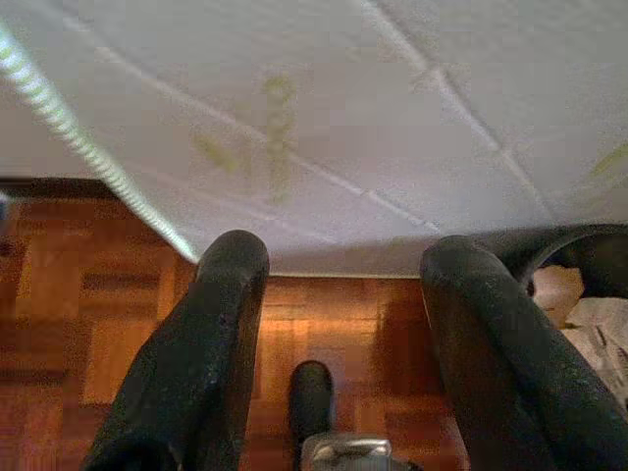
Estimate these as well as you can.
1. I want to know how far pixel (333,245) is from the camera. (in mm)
467
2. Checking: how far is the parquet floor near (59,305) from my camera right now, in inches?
25.3
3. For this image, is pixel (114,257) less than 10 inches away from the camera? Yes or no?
No.
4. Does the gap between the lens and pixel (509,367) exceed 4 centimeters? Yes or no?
Yes.
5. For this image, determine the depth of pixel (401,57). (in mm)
179
